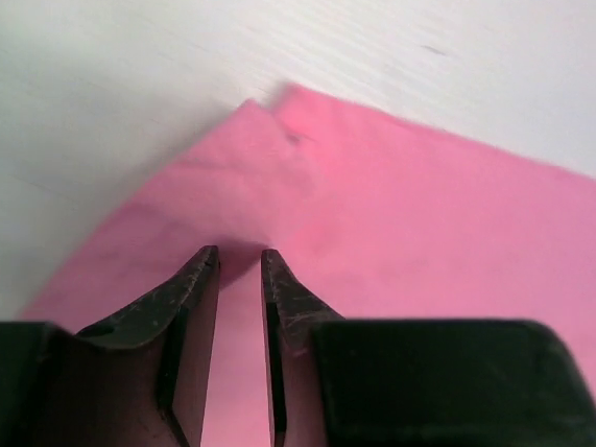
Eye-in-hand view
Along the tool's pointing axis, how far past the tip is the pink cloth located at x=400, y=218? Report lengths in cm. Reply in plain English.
Counting only the direction the gripper points, the pink cloth is ahead of the jaw tips by 3.7 cm.

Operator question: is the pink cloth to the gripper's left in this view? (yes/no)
no

